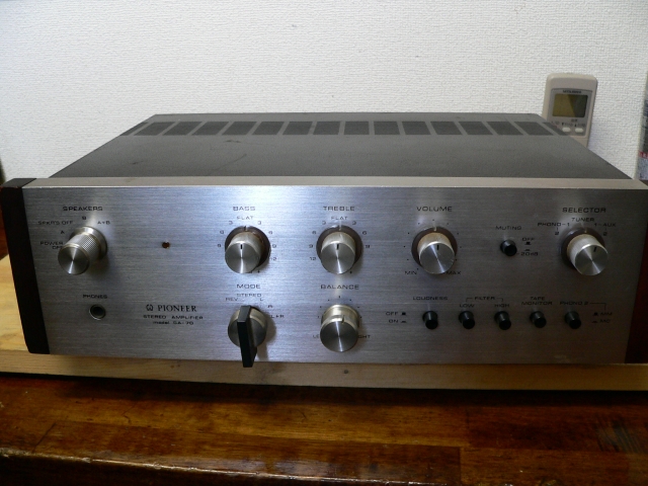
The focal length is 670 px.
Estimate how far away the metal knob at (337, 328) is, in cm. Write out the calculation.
Opposite edges: (339, 304), (339, 352)
Actual size: about 3.2 cm
Apparent size = 352 - 304 = 48 px
Distance from the camera = focal length * actual size / apparent size = 670 * 3.2 / 48 = 44.7 cm
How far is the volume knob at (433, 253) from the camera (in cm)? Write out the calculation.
Opposite edges: (435, 230), (435, 274)
Actual size: about 2.8 cm
Apparent size = 274 - 230 = 44 px
Distance from the camera = focal length * actual size / apparent size = 670 * 2.8 / 44 = 42.6 cm
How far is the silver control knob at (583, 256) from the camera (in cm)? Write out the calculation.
Opposite edges: (585, 230), (585, 276)
Actual size: about 2.9 cm
Apparent size = 276 - 230 = 46 px
Distance from the camera = focal length * actual size / apparent size = 670 * 2.9 / 46 = 42.2 cm
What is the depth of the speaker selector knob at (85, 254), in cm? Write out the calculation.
Opposite edges: (61, 267), (102, 234)
Actual size: about 3.5 cm
Apparent size = sqrt((102 - 61)^2 + (267 - 234)^2) = 53 px
Distance from the camera = focal length * actual size / apparent size = 670 * 3.5 / 53 = 44.2 cm
